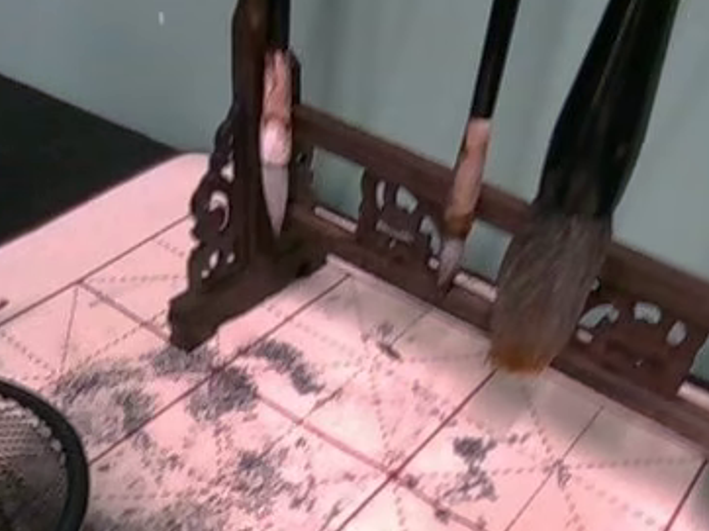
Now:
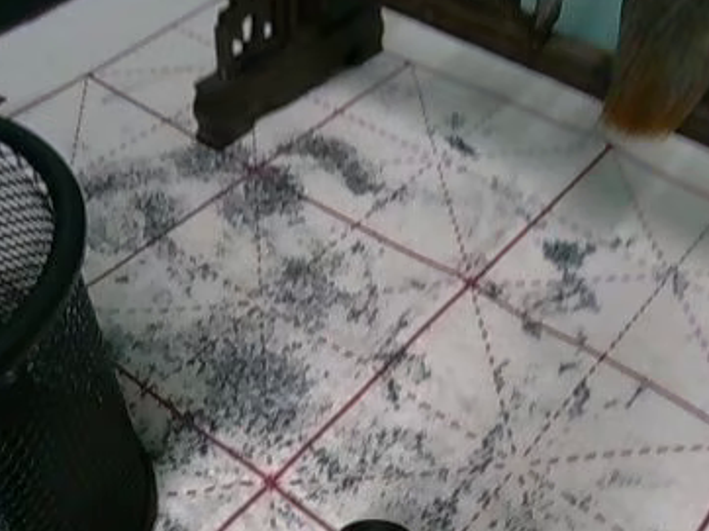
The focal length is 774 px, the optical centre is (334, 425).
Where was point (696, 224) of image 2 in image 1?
[579, 421]
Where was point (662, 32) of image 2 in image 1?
[523, 312]
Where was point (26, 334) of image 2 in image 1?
out of view
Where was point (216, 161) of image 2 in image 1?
[185, 362]
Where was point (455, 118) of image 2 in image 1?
[385, 325]
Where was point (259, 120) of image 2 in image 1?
[222, 326]
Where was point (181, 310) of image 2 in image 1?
[152, 497]
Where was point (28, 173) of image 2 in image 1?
[46, 432]
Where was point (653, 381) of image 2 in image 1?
out of view
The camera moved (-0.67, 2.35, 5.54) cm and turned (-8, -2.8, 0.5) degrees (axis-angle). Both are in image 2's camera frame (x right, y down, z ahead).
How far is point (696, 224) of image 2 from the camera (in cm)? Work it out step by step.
Same point in image 1: (579, 421)
Lens distortion: small
Without the rotation = (579, 421) rotated by (8, 2.8, -0.5) degrees = (624, 309)
Disparity in y = 309 − 224 = 85 px
Pixels from centre = 309 − 425 = -116 px
Depth = (focal length × move down − pixels from centre × move ahead) / disparity = (774 × 2.35 − (-116) × 5.54) / 85 = (1818.9 − (-642.64)) / 85 = 2461.54 / 85 = 29.0 cm
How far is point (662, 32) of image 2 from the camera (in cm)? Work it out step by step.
Same point in image 1: (523, 312)
Lens distortion: small
Without the rotation = (523, 312) rotated by (8, 2.8, -0.5) degrees = (569, 194)
Disparity in y = 194 − 32 = 162 px
Pixels from centre = 194 − 425 = -231 px
Depth = (focal length × move down − pixels from centre × move ahead) / disparity = (774 × 2.35 − (-231) × 5.54) / 162 = (1818.9 − (-1279.74)) / 162 = 3098.64 / 162 = 19.1 cm
